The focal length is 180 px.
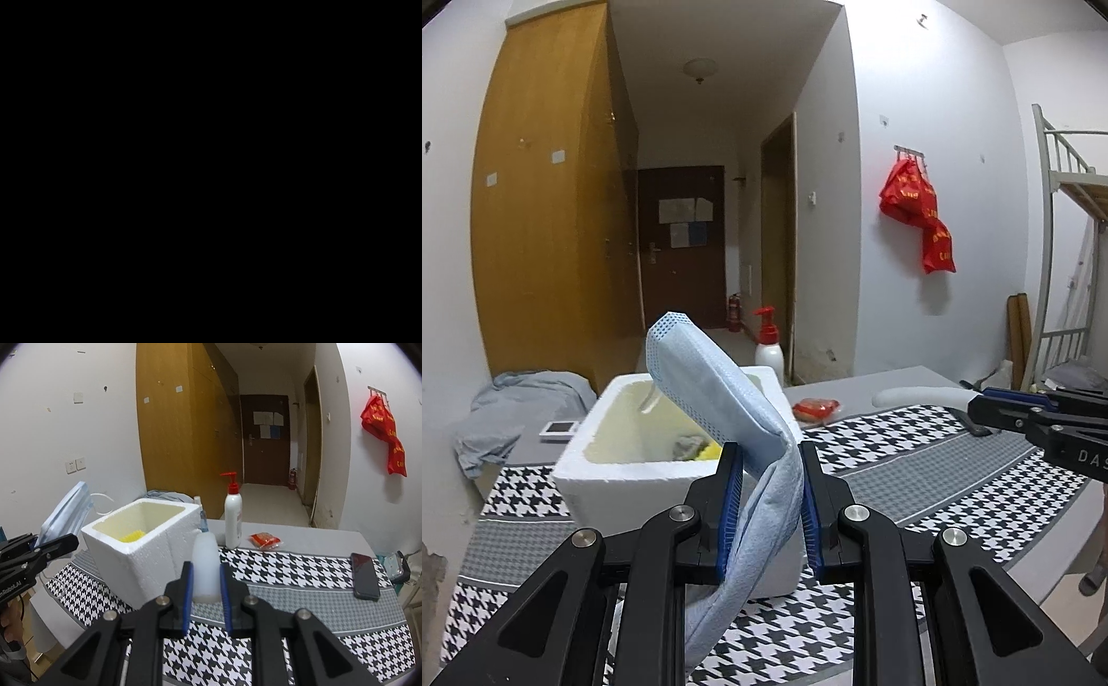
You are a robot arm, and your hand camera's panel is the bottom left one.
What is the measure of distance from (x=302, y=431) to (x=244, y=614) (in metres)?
3.348

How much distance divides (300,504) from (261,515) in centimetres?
85.5

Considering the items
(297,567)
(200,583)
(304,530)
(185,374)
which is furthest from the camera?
(185,374)

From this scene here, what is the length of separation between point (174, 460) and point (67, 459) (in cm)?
94.7

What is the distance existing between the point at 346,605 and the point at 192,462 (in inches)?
58.32

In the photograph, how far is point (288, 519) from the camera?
2.266 metres

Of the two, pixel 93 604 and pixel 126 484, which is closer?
pixel 93 604

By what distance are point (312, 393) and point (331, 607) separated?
111.76 inches

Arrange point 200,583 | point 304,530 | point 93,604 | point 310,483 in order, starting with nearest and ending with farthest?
point 200,583 < point 93,604 < point 304,530 < point 310,483

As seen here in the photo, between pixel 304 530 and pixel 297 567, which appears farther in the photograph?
pixel 304 530

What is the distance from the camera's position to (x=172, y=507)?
347mm

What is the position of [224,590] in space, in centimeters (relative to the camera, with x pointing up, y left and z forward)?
(-4.2, -0.8, 8.9)

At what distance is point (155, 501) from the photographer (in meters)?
0.379

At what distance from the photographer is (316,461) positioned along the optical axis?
227.0 cm

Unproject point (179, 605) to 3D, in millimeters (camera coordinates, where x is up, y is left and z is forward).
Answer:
(-43, 15, 75)

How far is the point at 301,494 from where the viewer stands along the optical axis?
111.93 inches

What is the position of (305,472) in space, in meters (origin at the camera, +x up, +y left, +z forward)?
(0.702, -1.552, 2.539)

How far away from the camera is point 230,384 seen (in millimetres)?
2414

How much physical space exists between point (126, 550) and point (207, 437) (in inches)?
68.34

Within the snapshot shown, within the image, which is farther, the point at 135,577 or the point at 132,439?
the point at 132,439

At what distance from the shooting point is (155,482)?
1714 millimetres

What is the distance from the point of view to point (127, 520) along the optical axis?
14.29 inches

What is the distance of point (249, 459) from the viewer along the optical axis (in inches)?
147.37
